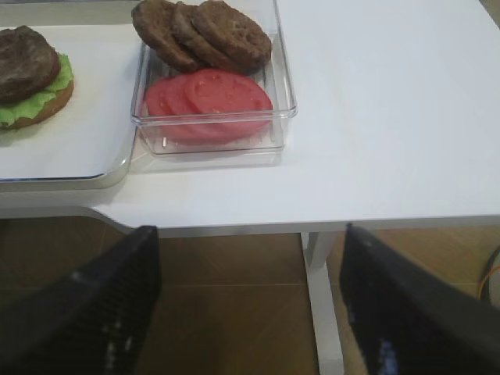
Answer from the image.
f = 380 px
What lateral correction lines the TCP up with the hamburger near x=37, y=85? 192 mm left
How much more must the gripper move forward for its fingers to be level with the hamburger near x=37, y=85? 249 mm
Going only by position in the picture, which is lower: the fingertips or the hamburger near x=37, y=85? the fingertips
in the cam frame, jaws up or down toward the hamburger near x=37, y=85 up
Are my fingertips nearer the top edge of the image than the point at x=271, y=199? no
